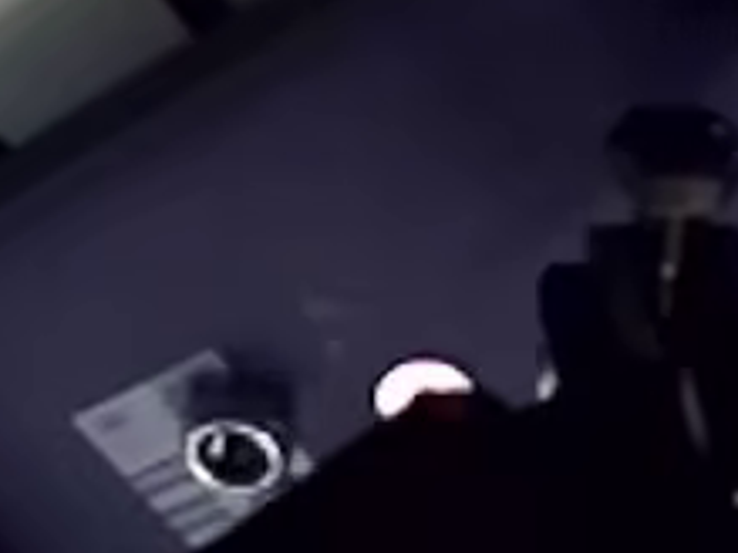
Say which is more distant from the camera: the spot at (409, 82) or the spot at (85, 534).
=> The spot at (85, 534)
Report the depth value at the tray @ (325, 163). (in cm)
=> Roughly 21.0 cm
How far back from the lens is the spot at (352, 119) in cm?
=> Roughly 20.5 cm
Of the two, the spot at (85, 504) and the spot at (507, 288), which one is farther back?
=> The spot at (85, 504)
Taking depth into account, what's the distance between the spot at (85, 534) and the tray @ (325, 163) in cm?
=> Roughly 10.4 cm
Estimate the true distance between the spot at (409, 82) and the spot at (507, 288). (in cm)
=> Roughly 4.2 cm
